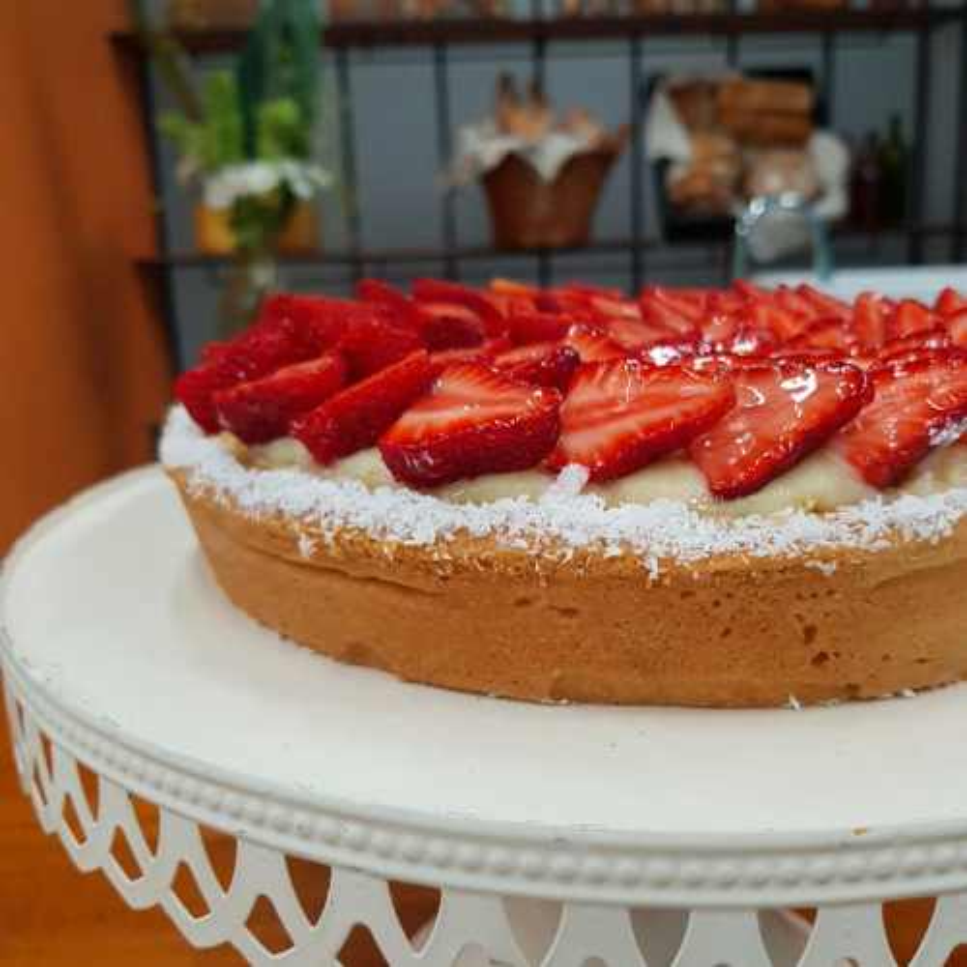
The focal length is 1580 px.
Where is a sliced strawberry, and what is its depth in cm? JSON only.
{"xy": [470, 428], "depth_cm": 30.3}
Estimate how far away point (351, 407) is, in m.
0.313
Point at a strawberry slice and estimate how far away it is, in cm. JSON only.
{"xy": [635, 414], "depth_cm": 30.5}
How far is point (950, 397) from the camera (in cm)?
30.3
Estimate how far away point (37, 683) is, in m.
0.299
